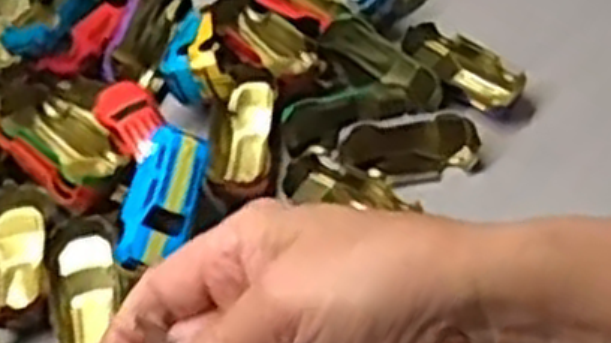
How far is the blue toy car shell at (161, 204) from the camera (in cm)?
47.0
